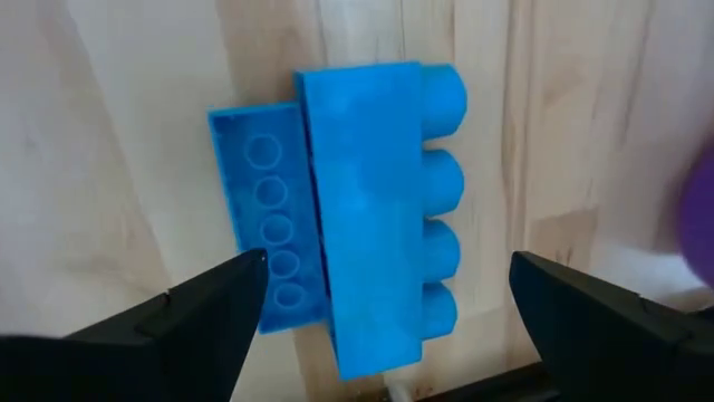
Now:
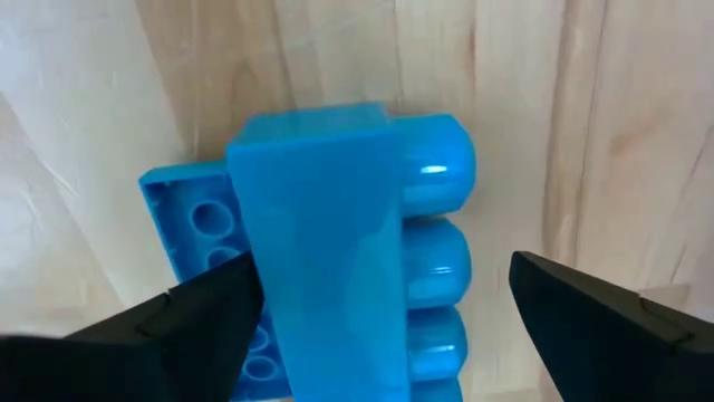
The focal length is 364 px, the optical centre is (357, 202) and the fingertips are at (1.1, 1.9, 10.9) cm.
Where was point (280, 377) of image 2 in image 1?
[307, 306]
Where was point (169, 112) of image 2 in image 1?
[226, 65]
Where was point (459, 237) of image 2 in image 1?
[452, 161]
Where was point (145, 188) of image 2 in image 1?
[213, 120]
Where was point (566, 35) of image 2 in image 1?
[512, 17]
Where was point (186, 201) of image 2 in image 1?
[243, 136]
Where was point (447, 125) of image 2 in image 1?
[445, 71]
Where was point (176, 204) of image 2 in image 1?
[234, 138]
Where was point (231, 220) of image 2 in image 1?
[280, 152]
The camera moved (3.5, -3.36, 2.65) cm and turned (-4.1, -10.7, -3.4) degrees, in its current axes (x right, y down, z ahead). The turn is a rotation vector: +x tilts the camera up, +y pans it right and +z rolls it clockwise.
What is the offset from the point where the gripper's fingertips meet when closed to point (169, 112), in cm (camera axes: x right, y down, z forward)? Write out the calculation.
In image 1: (226, 65)
Lens distortion: small
Without the rotation = (226, 65) rotated by (4.1, 10.7, 3.4) degrees = (305, 36)
Shift in x = 305 - 169 = 136 px
Pixels from centre = 305 - 357 = -52 px
Depth = (focal length × move right - pixels from centre × move ahead) / shift = (364 × 3.5 - (-52) × 2.65) / 136 = (1274 - (-137.8)) / 136 = 1411.8 / 136 = 10.4 cm
Right of the camera = (x - centre x) × depth / focal length = (169 - 357) × 10.4 / 364 = -5.4 cm
Down from the camera = (y - centre y) × depth / focal length = (112 - 202) × 10.4 / 364 = -2.6 cm
From the fingertips = (right, down, depth) - fingertips = (-5.4, -2.6, 10.4) - (1.1, 1.9, 10.9) = (-6.5, -4.5, -0.5) cm
Between the fingers? no
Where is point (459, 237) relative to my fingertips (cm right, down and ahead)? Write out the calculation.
In image 1: (452, 161)
Lens distortion: small
Without the rotation = (452, 161) rotated by (4.1, 10.7, 3.4) degrees = (534, 139)
Shift in y = 139 - 237 = -98 px
Pixels from centre = 139 - 202 = -63 px
Depth = (focal length × move down - pixels from centre × move ahead) / shift = (364 × (-3.36) - (-63) × 2.65) / (-98) = (-1223.04 - (-166.95)) / (-98) = -1056.09 / (-98) = 10.8 cm
Right of the camera = (x - centre x) × depth / focal length = (459 - 357) × 10.8 / 364 = 3.0 cm
Down from the camera = (y - centre y) × depth / focal length = (237 - 202) × 10.8 / 364 = 1.0 cm
From the fingertips = (right, down, depth) - fingertips = (3.0, 1.0, 10.8) - (1.1, 1.9, 10.9) = (1.9, -0.9, -0.1) cm
Between the fingers? yes
